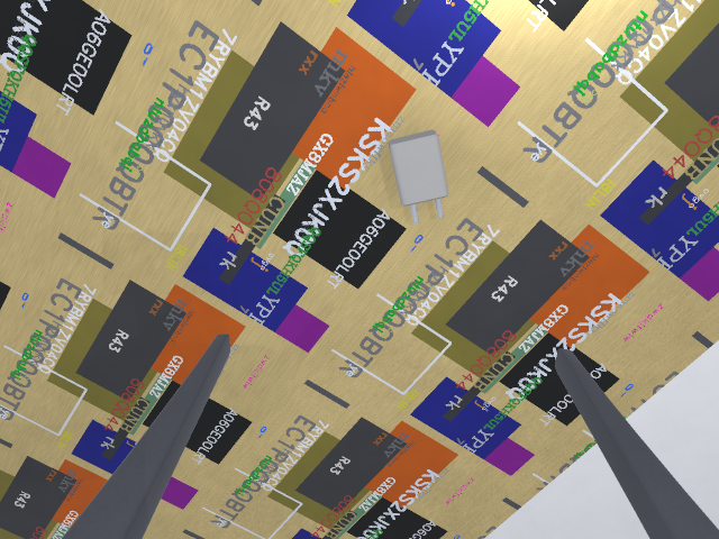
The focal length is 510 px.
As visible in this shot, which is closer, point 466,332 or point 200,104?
point 200,104

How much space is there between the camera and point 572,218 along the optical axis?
0.397 metres

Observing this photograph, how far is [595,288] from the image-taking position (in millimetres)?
420

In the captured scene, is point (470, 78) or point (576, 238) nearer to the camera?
point (470, 78)

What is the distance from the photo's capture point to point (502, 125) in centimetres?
37.0

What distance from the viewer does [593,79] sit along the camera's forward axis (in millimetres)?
356

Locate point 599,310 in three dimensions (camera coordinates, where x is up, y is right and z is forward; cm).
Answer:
(-3.5, 20.3, 42.8)

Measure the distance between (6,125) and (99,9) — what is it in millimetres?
116

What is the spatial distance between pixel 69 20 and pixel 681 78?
429 mm

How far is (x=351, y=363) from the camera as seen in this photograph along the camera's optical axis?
455mm

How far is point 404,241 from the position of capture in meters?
0.408

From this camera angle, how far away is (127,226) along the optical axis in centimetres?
40.9

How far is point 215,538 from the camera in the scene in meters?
0.549

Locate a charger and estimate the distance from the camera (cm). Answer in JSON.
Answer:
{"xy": [419, 170], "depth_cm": 35.9}

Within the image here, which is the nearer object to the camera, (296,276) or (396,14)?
(396,14)

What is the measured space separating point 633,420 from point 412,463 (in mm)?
983

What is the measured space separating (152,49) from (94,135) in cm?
8.0

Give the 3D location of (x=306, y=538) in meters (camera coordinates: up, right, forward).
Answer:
(-0.290, -0.058, 0.546)
